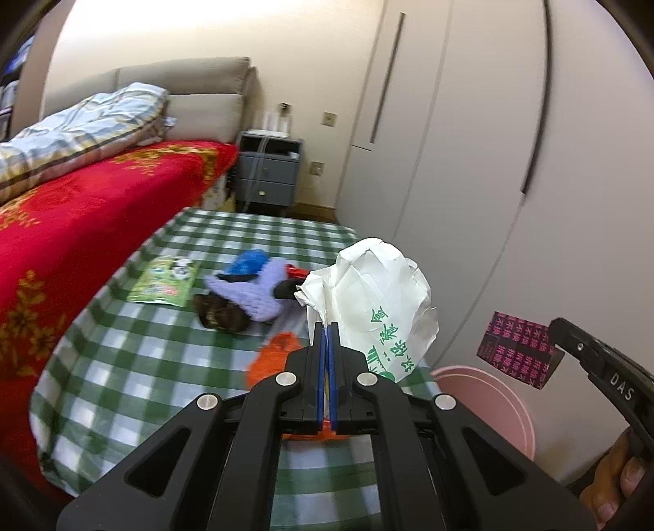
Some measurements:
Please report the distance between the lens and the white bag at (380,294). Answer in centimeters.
Around 16.2 cm.

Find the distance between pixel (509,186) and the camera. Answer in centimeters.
Around 38.6 cm.

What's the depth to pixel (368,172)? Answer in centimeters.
Around 115.3 cm.

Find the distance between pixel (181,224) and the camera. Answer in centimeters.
Around 52.5 cm.

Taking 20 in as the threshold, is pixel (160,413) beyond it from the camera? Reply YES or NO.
NO.

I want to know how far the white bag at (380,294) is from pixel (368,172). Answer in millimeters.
Around 1112 mm.

